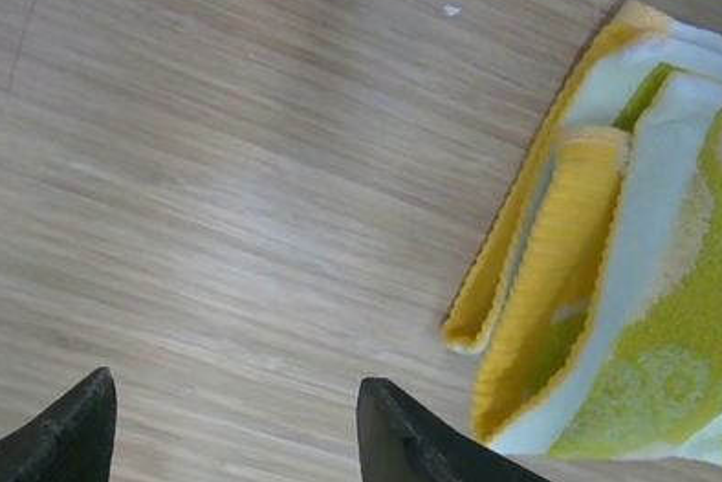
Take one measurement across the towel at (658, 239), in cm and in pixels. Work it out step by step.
Actual span ≈ 13.5 cm
Opposite edges: (636, 457), (681, 25)
Span in the image = sqrt((681 - 636)^2 + (457 - 25)^2) = 434 px
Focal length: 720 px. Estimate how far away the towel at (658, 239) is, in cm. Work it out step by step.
Distance = focal length * actual span / span in the image = 720 * 13.5 / 434 = 22.4 cm
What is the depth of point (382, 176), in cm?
22.5
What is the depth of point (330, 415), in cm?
26.9
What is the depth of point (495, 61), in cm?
20.9
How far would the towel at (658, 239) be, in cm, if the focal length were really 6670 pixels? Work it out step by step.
Distance = focal length * actual span / span in the image = 6670 * 13.5 / 434 = 207.5 cm
